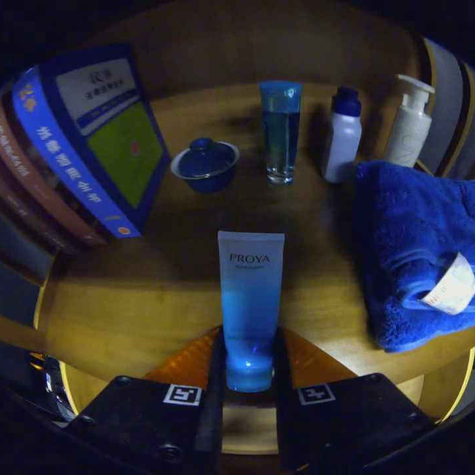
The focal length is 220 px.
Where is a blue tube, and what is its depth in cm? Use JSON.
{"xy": [250, 249], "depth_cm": 11.3}
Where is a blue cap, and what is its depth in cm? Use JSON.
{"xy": [280, 91], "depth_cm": 13.4}
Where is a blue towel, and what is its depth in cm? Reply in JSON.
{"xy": [426, 220], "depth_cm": 11.2}
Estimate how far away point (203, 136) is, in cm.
27.1
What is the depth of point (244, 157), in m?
0.281
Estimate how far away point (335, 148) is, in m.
0.193
